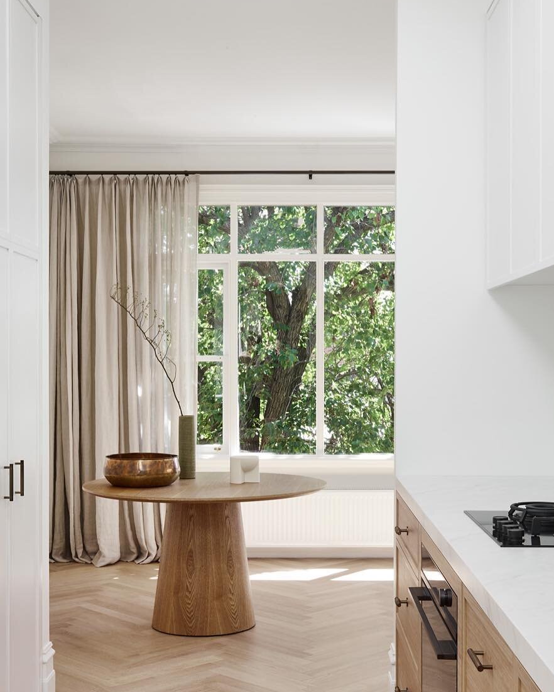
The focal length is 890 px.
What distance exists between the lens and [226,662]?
3.94 meters

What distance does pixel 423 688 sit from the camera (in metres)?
2.35

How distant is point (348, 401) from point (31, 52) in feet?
12.3

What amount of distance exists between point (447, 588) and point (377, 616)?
2.79m

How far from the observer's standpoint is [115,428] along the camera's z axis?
597cm

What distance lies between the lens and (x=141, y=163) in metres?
6.21

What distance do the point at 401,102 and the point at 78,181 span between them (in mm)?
3443

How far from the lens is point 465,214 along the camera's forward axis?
124 inches

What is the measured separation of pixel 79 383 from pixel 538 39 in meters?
4.33

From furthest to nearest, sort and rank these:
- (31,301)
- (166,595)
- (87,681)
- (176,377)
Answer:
(176,377)
(166,595)
(87,681)
(31,301)

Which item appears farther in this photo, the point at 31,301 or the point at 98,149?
the point at 98,149

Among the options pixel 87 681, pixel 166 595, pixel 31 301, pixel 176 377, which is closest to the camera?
pixel 31 301

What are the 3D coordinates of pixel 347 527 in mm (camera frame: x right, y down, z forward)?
(480, 1234, 6062)

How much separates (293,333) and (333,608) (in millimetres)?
2115

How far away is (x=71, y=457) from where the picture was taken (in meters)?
5.98

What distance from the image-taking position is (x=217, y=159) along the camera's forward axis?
20.3 feet

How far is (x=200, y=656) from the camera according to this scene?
4026mm

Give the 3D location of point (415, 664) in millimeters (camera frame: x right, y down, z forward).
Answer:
(392, 901, 2532)

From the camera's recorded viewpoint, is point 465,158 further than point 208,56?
No

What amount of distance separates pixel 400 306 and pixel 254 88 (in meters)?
2.30

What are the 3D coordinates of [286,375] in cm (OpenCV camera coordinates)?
(6, 21, 629)

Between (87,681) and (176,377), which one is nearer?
(87,681)

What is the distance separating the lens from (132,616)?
15.3 ft
